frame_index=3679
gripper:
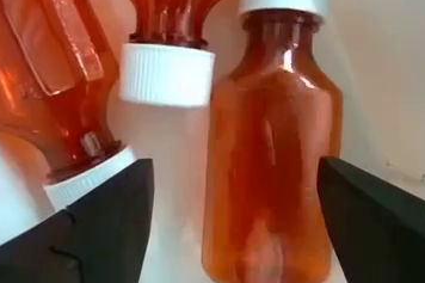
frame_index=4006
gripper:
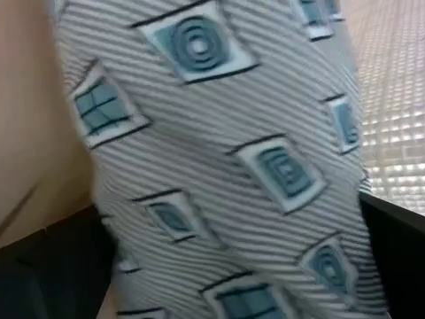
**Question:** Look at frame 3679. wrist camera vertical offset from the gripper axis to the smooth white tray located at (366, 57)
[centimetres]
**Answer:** 2.7 up

